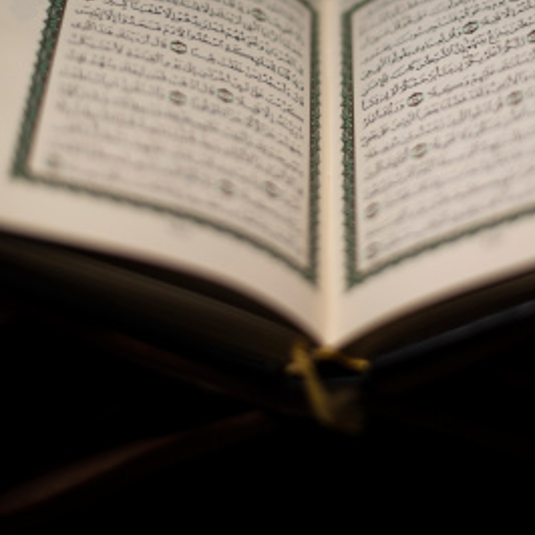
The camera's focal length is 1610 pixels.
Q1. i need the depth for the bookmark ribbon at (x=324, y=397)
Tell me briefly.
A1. 61.0cm, roughly.

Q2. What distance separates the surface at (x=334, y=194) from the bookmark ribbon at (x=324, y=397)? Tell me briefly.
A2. About 9.2cm.

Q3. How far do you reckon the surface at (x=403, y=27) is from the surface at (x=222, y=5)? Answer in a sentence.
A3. They're about 8.1cm apart.

